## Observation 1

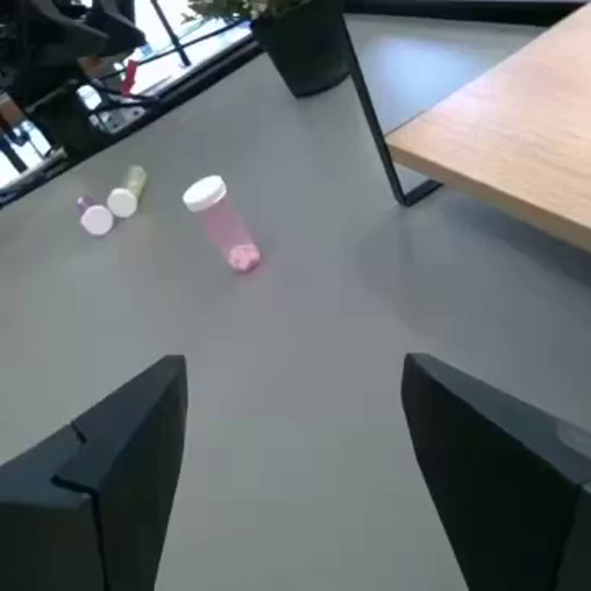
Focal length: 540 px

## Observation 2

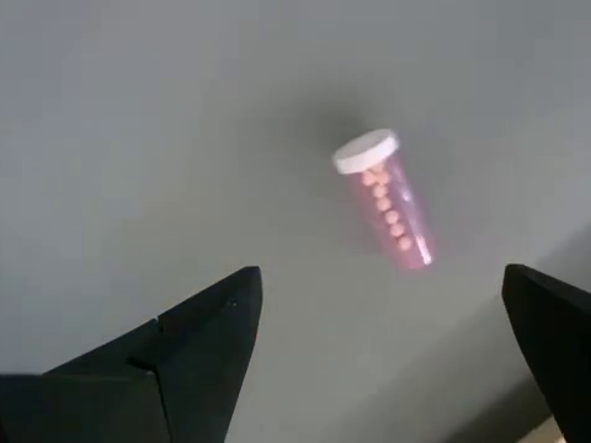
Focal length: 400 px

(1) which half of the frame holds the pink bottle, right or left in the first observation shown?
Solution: left
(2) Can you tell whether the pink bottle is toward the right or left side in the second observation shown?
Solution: right
